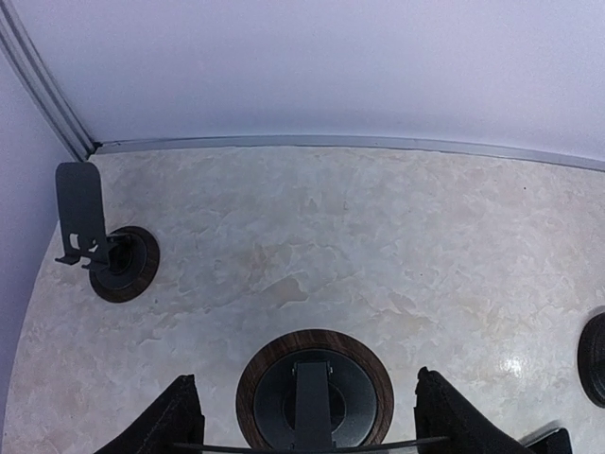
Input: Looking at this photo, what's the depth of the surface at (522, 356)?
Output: 10.4in
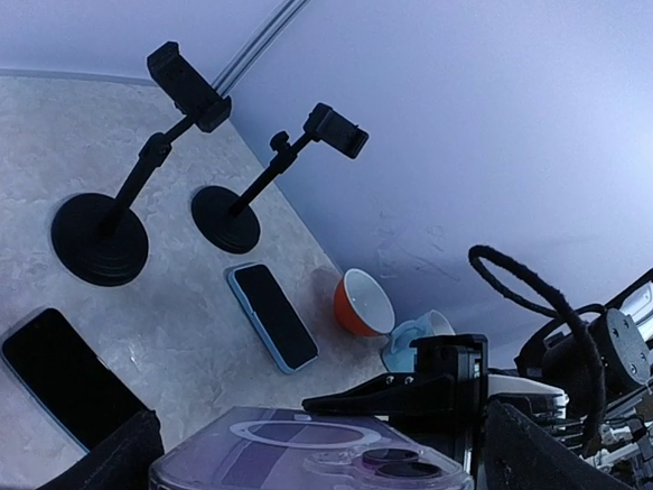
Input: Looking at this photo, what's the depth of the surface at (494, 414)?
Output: 3.6in
